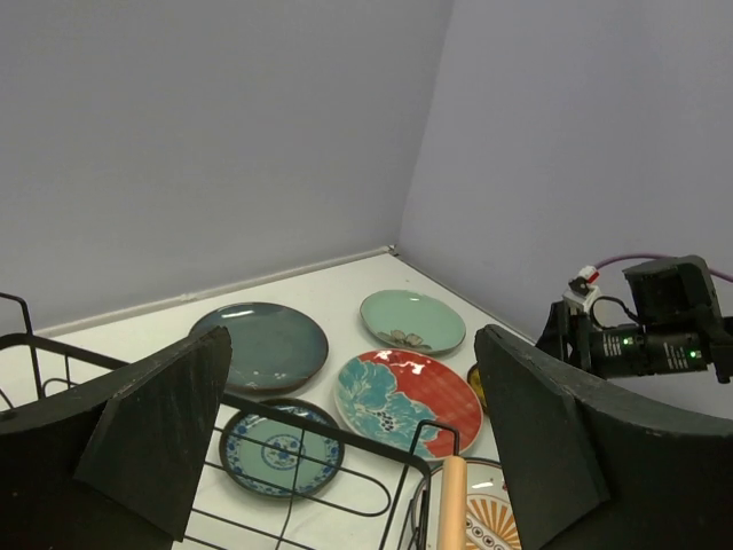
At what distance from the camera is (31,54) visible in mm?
505

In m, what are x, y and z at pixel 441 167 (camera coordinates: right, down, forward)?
(0.163, -0.257, 1.014)

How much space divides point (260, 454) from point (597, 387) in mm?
516

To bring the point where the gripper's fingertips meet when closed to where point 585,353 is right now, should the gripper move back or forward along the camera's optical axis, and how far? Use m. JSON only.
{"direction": "forward", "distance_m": 0.345}

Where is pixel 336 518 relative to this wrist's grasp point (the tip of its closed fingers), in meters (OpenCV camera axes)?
(-0.031, 0.244, 0.340)

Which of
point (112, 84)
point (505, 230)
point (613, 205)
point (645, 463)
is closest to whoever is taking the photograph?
point (645, 463)

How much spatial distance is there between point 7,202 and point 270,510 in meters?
0.500

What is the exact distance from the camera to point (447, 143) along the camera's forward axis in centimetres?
98.7

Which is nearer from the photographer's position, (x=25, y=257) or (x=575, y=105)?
(x=25, y=257)

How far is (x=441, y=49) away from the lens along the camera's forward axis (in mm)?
933

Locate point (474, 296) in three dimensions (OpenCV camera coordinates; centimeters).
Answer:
(24.1, 3.4, 102.8)

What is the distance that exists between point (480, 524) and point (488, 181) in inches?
25.87

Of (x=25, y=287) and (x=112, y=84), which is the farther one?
(x=25, y=287)

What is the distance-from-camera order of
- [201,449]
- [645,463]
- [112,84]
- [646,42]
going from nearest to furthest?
1. [645,463]
2. [201,449]
3. [112,84]
4. [646,42]

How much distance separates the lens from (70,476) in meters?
0.069

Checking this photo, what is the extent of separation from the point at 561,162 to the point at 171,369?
2.795 ft

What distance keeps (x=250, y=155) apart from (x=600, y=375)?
2.025ft

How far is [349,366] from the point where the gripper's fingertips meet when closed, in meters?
0.544

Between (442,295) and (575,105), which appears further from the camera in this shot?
(442,295)

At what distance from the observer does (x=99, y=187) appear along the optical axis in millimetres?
622

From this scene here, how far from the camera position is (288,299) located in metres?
0.849

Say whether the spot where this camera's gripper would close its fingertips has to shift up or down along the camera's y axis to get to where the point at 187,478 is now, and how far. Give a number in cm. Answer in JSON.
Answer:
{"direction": "down", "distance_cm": 3.4}

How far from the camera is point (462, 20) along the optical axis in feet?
2.922

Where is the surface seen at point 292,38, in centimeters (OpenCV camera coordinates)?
(-12.2, -38.3, 70.2)

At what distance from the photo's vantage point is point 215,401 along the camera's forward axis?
0.443ft

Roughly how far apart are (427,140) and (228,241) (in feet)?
1.667

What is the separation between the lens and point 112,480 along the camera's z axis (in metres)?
0.081
